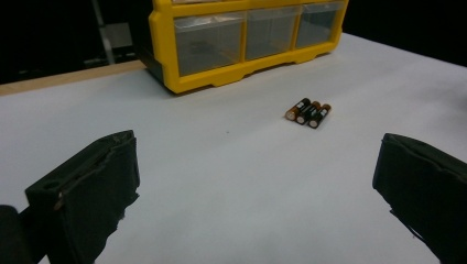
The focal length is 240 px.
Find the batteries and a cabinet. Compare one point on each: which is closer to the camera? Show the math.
Batteries: at (307, 112), depth ≈ 31.3 cm
Cabinet: at (242, 42), depth ≈ 37.9 cm
Compare the depths: 31.3 < 37.9
Closer: batteries
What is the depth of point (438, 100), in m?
0.383
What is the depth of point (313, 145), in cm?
28.1
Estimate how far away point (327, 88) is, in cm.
39.7
